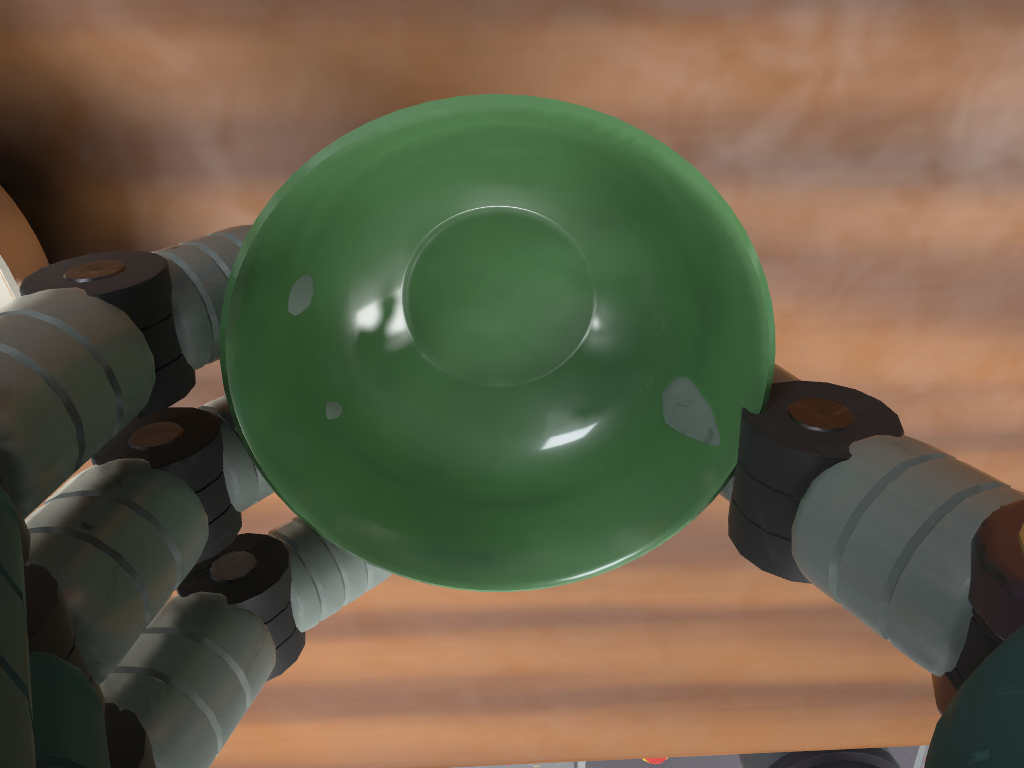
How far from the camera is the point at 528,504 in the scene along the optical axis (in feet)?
0.664

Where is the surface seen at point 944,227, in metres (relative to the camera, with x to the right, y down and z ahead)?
(0.149, -0.054, 0.278)

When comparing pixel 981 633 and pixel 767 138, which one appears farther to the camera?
pixel 767 138

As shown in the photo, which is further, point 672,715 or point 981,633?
point 672,715

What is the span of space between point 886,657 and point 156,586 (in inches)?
13.40

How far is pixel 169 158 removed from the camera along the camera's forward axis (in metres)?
0.260

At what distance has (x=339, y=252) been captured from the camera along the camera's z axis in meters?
0.183

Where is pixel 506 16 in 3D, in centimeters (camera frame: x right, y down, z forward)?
(-0.2, -11.1, 24.3)

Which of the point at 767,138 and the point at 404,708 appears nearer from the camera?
the point at 767,138

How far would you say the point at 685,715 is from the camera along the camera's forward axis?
0.388m

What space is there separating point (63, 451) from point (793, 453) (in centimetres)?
12.6

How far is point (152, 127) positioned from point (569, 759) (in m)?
0.337

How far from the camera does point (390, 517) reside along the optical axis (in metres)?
0.191

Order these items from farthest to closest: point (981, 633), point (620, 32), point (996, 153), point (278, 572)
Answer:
point (996, 153)
point (620, 32)
point (278, 572)
point (981, 633)

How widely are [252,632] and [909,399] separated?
0.829 ft

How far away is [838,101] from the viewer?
257 mm

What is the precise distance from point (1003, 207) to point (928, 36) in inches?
2.62

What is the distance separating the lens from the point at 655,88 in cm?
25.4

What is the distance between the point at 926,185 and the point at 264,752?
37.8 centimetres

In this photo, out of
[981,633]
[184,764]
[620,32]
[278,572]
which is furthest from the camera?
[620,32]

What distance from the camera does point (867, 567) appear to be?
14.1 centimetres

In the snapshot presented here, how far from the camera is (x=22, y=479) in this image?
11.8cm

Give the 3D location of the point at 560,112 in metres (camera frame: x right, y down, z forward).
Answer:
(0.008, -0.046, 0.136)
